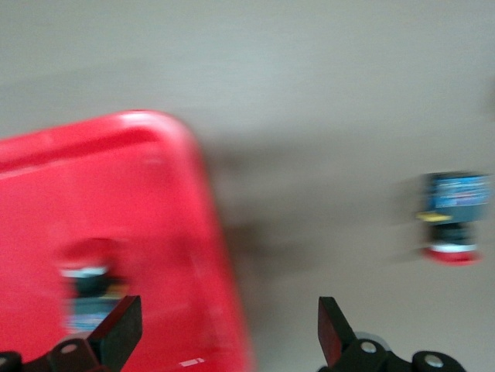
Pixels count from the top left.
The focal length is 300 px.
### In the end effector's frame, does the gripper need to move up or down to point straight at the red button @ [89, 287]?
down

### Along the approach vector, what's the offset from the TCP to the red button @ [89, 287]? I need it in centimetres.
7 centimetres

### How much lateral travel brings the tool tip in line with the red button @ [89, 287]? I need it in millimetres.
left 120 millimetres

